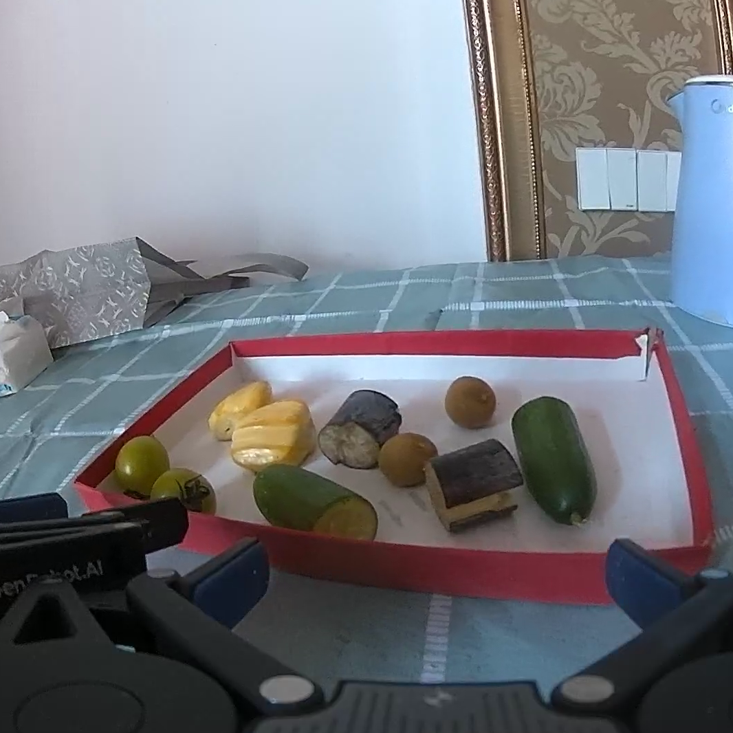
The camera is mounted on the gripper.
<question>If the image centre were the origin and the x-axis pointed left, would the whole small cucumber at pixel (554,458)'s x value be negative or positive?
Options: positive | negative</question>
<answer>negative</answer>
<question>For the whole small cucumber to come early in a sideways sweep across the picture, which side should the sweep start on, right or left?
Options: left | right</question>
<answer>right</answer>
